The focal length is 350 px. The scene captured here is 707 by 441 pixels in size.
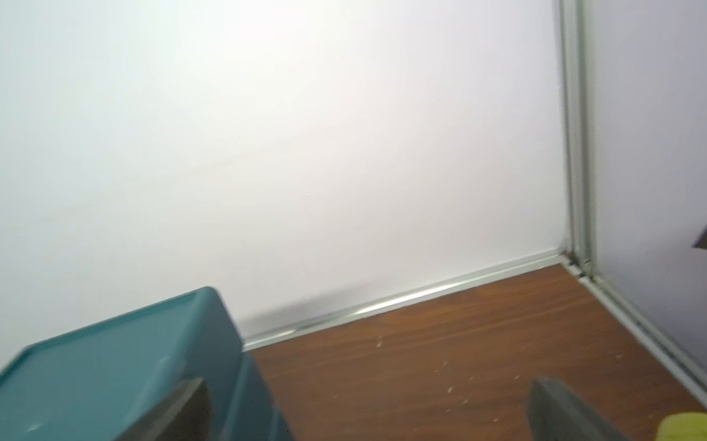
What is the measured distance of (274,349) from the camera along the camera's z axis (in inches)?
23.10

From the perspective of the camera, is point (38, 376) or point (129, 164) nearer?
point (38, 376)

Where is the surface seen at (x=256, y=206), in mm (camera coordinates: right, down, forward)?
(-145, -21, 515)

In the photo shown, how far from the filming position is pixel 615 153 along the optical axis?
429 millimetres

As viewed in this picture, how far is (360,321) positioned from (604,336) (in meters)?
0.33

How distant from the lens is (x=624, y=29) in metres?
0.37

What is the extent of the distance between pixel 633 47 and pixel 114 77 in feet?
2.01

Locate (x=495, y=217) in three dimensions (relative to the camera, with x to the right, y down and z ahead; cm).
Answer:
(21.9, -0.6, 53.7)

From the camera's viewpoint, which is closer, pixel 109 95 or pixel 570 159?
pixel 109 95

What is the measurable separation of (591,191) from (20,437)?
0.65 metres

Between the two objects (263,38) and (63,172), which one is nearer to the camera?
(263,38)

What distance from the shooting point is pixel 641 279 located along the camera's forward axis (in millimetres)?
441

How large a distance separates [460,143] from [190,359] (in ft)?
1.34

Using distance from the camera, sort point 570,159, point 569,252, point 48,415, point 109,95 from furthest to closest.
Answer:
point 569,252 → point 570,159 → point 109,95 → point 48,415

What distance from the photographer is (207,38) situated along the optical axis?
16.69 inches

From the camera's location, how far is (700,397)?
0.34m

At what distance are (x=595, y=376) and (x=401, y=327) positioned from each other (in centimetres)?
24.3

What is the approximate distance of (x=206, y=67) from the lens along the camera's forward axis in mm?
437

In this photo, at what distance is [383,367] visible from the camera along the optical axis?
485 millimetres

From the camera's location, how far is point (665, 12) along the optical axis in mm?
321

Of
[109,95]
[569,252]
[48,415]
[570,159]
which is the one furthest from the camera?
[569,252]

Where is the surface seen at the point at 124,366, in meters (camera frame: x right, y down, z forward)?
(-0.175, 0.104, 0.266)

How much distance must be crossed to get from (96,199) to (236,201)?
20.4cm
